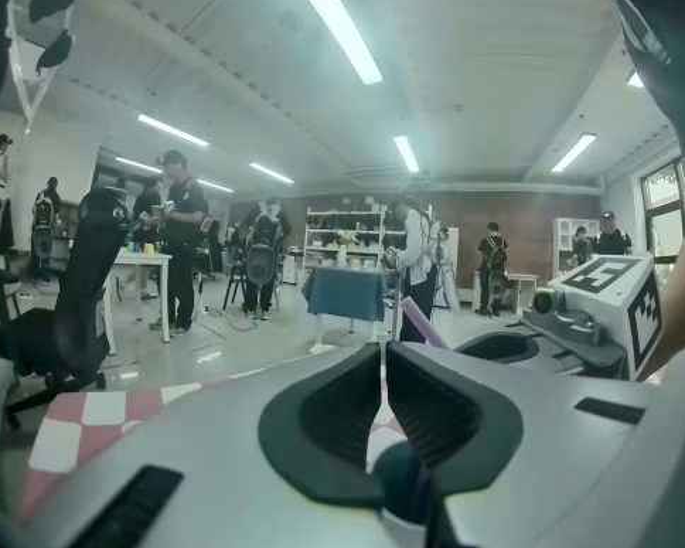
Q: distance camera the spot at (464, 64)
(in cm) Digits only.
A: 127.4
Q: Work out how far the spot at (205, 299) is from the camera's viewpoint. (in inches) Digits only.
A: 124.5
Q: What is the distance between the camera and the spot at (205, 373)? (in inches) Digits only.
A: 55.8
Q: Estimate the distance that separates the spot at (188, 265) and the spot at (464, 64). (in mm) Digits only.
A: 3369
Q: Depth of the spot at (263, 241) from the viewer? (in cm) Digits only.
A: 243.8
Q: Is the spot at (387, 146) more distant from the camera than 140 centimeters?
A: yes
